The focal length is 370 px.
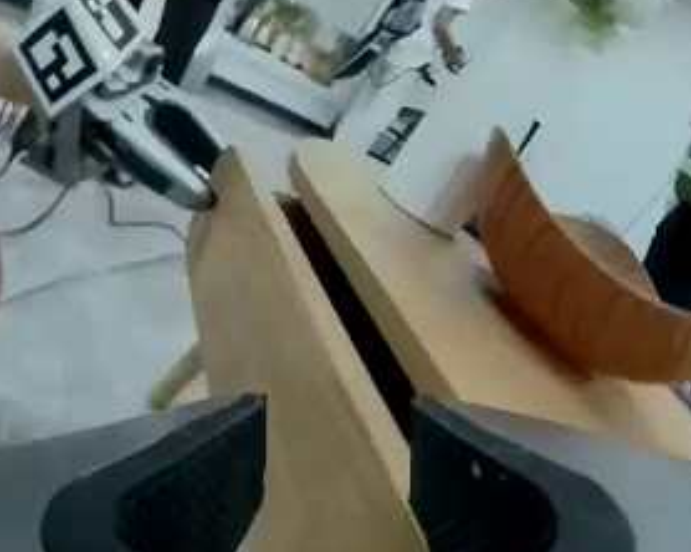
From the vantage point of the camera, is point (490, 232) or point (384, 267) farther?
point (490, 232)

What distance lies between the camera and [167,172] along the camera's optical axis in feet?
0.836

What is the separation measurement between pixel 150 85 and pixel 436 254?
0.272 m

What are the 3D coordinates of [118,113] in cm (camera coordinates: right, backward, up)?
(-16.2, -22.3, 11.2)

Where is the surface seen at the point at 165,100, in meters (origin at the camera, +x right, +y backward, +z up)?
(-0.154, -0.275, 0.146)

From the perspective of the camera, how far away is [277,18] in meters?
2.261

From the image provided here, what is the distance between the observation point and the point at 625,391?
0.275 meters

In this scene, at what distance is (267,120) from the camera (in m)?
2.397

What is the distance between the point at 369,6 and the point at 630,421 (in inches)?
121.94

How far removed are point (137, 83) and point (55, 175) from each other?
0.353 feet

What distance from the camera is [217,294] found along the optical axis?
0.252 meters

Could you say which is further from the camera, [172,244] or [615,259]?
[172,244]

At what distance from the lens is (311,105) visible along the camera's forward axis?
2.620 meters

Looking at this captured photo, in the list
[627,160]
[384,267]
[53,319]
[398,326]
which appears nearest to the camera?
[398,326]

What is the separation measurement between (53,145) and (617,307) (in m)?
0.382

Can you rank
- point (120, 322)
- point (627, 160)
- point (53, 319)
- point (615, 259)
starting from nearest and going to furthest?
point (615, 259)
point (53, 319)
point (120, 322)
point (627, 160)

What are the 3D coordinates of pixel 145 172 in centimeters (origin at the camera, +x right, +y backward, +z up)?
(-15.1, -25.2, 7.5)

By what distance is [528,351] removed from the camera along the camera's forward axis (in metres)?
0.224

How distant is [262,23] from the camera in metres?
2.243

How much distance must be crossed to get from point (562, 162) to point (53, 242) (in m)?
2.700

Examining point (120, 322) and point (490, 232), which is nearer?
point (490, 232)

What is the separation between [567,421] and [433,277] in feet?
0.364

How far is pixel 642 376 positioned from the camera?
18.7 centimetres
